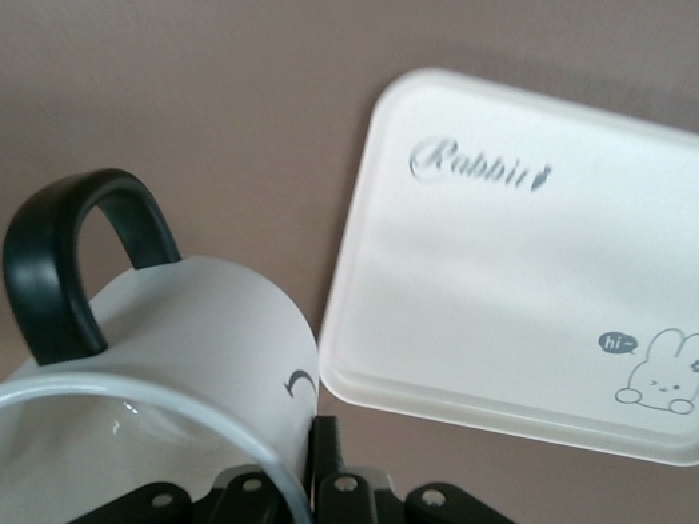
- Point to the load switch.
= Load switch not found
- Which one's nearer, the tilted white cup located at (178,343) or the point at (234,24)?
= tilted white cup located at (178,343)
